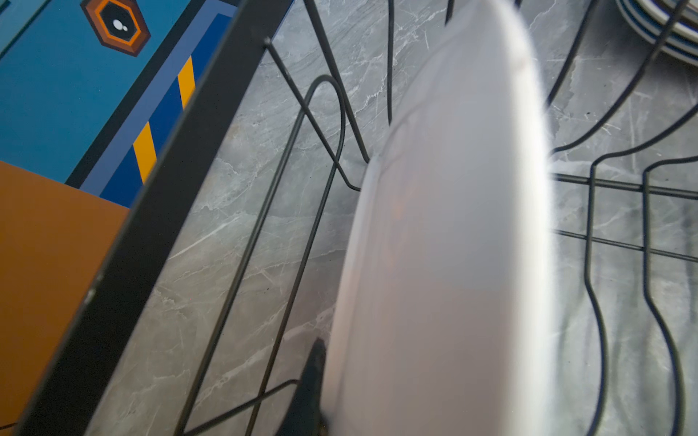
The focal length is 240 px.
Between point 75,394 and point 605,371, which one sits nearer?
point 75,394

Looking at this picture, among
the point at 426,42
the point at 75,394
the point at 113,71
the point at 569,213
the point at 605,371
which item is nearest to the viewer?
the point at 75,394

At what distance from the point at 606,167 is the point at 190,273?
357mm

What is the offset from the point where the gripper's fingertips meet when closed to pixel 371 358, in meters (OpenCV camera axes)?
(0.011, -0.009, -0.018)

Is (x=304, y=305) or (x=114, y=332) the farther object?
(x=304, y=305)

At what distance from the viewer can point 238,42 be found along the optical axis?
0.085 m

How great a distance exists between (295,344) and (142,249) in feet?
0.493

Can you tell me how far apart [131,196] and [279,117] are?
0.173m

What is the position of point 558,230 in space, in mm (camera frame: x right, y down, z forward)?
(155, 11, 173)

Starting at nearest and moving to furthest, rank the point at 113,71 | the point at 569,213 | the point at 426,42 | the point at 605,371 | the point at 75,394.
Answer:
the point at 75,394, the point at 605,371, the point at 569,213, the point at 113,71, the point at 426,42

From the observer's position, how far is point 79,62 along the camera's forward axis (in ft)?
0.647

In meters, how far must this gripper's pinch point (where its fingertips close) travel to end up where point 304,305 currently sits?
0.113

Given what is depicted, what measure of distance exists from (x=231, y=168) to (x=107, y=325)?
222mm

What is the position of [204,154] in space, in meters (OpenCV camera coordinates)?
(-0.047, -0.019, 0.085)

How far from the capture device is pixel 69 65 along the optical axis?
194 millimetres

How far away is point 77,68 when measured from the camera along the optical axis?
19.8 centimetres

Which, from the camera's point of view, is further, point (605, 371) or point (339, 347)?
point (605, 371)

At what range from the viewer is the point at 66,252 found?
0.222 m

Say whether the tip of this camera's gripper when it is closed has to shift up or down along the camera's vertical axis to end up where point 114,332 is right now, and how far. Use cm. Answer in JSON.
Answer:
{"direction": "up", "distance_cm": 1.8}

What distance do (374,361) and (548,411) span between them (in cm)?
15.0

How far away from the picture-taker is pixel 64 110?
197mm

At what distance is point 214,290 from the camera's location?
0.227 metres

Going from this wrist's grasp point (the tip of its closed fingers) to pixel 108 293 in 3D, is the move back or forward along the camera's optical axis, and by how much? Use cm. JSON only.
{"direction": "back", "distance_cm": 2.7}

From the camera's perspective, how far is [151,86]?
9.66 inches

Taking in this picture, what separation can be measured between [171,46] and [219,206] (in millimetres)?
161

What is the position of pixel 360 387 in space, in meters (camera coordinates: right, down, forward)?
(0.006, 0.046, 0.069)

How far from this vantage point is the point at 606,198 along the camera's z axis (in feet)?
0.564
